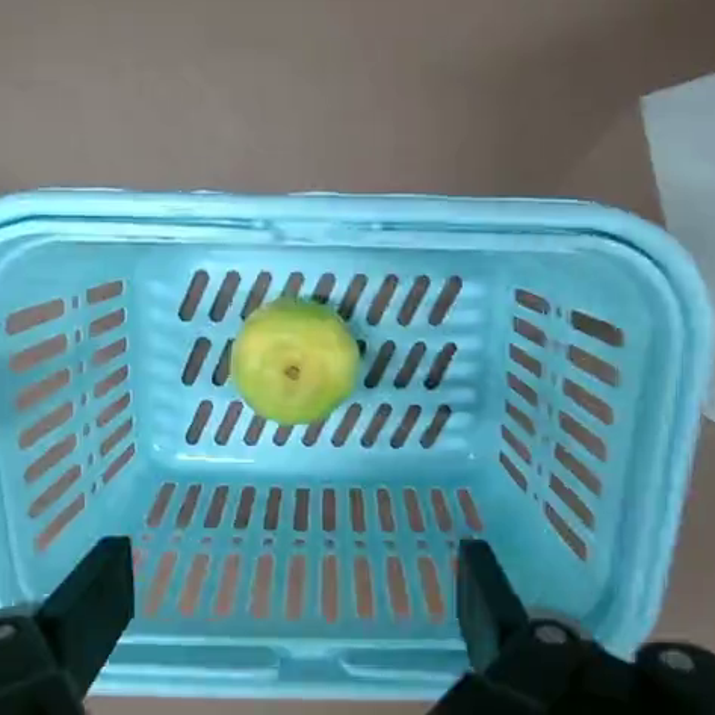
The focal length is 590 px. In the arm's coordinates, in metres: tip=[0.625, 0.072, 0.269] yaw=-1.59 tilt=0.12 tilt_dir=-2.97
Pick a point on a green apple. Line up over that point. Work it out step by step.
Green apple: at (294, 348)
Where the gripper would land: (313, 362)
Gap right in the image ≈ -0.011 m
Gap up in the image ≈ 0.009 m
Image right, in the arm's axes = (cos(yaw), sin(yaw)) = (cos(-1.59), sin(-1.59)) = (-0.019, -1.000)
Image up, in the arm's axes = (-sin(yaw), cos(yaw)) = (1.000, -0.019)
Move = gap right × image right + gap up × image up = -0.011 × (-0.019, -1.000) + 0.009 × (1.000, -0.019) = (0.009, 0.011) m
Goal = tip + move = (0.625, 0.072) + (0.009, 0.011) = (0.634, 0.083) m
Length of the move = √(0.009² + 0.011²) = 0.014 m
Already lined up (within 0.02 m)? 0.014 < 0.02, so yes
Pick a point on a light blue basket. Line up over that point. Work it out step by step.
Light blue basket: at (532, 333)
Where the gripper would land: (313, 362)
Gap right in the image ≈ 0.137 m
Gap up in the image ≈ 0.015 m
Image right, in the arm's axes = (cos(yaw), sin(yaw)) = (cos(-1.59), sin(-1.59)) = (-0.019, -1.000)
Image up, in the arm's axes = (-sin(yaw), cos(yaw)) = (1.000, -0.019)
Move = gap right × image right + gap up × image up = 0.137 × (-0.019, -1.000) + 0.015 × (1.000, -0.019) = (0.012, -0.137) m
Goal = tip + move = (0.625, 0.072) + (0.012, -0.137) = (0.637, -0.065) m
Length of the move = √(0.012² + (-0.137)²) = 0.138 m
Already lined up (within 0.02 m)? 0.138 ≥ 0.02, so no
